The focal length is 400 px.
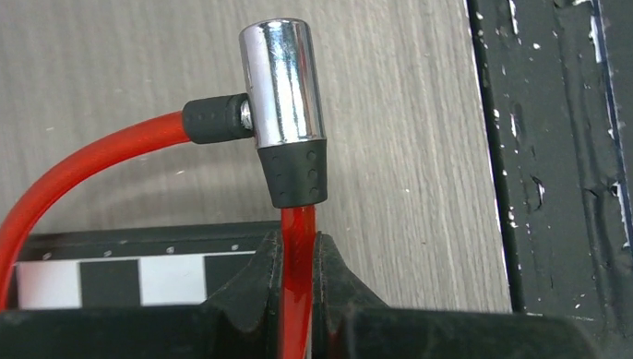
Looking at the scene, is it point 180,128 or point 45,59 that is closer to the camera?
point 180,128

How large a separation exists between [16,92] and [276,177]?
20.7 cm

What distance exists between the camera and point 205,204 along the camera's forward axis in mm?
230

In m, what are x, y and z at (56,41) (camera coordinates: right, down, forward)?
(-0.157, -0.084, 0.236)

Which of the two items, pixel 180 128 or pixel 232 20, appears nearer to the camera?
pixel 180 128

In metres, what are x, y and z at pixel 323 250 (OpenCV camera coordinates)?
(0.002, 0.022, 0.122)

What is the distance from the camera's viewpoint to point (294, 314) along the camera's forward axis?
14.3cm

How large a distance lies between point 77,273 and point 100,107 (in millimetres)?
97

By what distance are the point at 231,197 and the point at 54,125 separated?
117 mm

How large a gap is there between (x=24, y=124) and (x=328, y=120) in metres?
0.185

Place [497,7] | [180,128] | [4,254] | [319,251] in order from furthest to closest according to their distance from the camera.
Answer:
[497,7], [4,254], [180,128], [319,251]

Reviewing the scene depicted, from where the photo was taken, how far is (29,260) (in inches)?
8.42

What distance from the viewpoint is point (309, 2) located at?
9.00 inches

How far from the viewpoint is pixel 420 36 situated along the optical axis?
0.225m

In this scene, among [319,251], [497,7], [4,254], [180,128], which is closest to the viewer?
[319,251]

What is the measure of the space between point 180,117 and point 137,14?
0.124 meters

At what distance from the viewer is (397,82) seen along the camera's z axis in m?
0.225

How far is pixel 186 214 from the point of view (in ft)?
0.756

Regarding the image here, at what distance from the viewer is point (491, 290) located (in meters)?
0.221

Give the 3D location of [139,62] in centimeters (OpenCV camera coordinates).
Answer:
(-10.5, -6.9, 23.4)

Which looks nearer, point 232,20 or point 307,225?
point 307,225

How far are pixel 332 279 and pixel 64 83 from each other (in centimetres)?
22.4

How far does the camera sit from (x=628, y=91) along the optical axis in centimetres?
21.5
